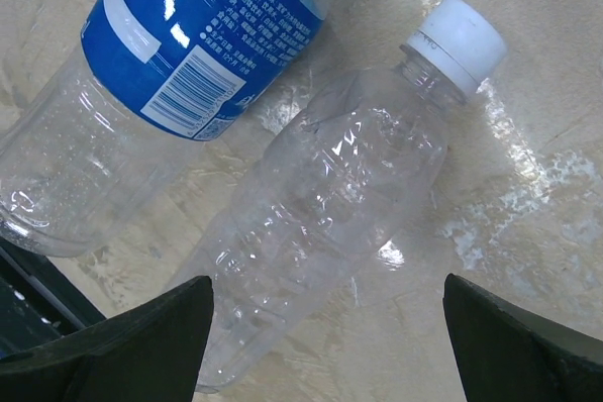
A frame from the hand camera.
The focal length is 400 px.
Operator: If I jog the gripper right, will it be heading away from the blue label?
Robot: yes
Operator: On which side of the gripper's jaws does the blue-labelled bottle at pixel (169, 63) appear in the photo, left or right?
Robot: left
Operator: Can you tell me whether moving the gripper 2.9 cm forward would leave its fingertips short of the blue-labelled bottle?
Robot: yes
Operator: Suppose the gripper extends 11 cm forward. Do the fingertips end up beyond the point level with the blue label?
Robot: yes
